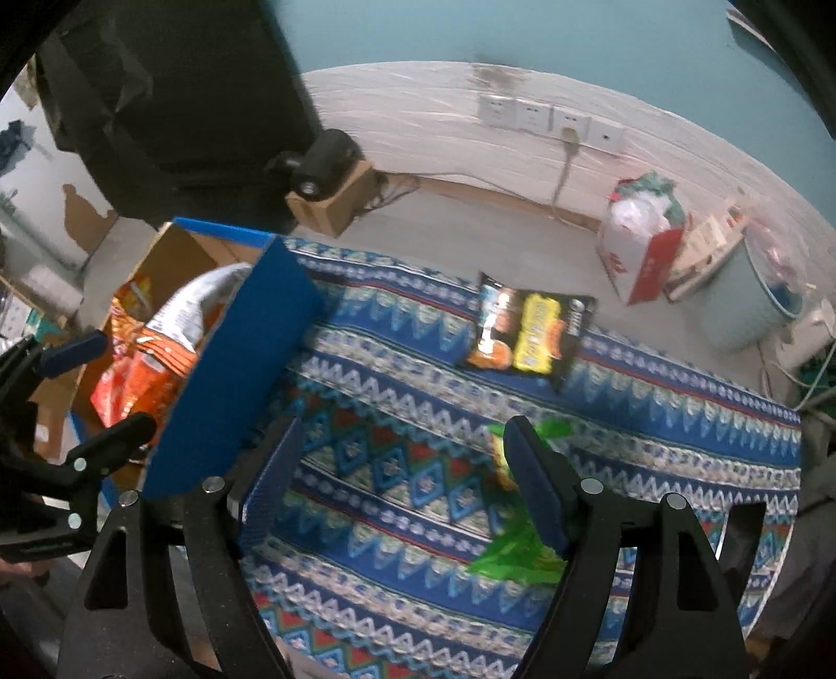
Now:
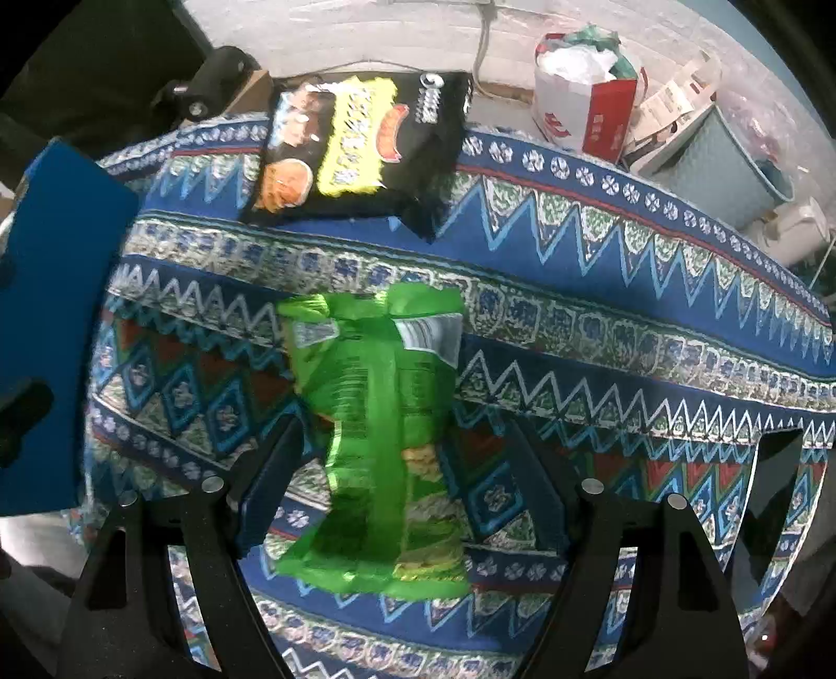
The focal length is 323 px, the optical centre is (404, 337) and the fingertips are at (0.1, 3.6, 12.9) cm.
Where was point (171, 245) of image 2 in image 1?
[387, 363]
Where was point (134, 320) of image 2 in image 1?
[351, 410]
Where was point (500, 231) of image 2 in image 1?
[593, 392]
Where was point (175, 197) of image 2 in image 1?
[386, 326]
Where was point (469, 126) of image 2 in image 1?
[587, 328]
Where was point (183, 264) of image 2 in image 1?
[399, 380]
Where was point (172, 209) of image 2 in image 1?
[385, 335]
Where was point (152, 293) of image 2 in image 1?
[369, 394]
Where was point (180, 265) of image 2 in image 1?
[395, 380]
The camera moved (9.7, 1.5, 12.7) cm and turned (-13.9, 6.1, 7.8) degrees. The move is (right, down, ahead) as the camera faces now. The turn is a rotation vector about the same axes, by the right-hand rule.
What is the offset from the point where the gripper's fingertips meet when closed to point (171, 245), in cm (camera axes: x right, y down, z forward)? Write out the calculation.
Match in image 1: (387, 363)
Lens distortion: too large to triangulate
Estimated depth ~ 15.6 cm
Right of the camera ~ -14.5 cm
Down from the camera ~ -5.7 cm
From the fingertips = (right, down, depth) - fingertips = (-14.5, -5.7, 15.6) - (0.1, 3.6, 12.9) = (-14.6, -9.3, 2.7) cm
If I closed now, would that point be between the fingertips? no
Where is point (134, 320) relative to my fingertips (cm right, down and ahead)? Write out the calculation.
Match in image 1: (351, 410)
Lens distortion: too large to triangulate
Estimated depth ~ 14.9 cm
Right of the camera ~ -16.9 cm
Down from the camera ~ -1.1 cm
From the fingertips = (right, down, depth) - fingertips = (-16.9, -1.1, 14.9) - (0.1, 3.6, 12.9) = (-17.0, -4.7, 2.0) cm
If I closed now, would that point be between the fingertips? no
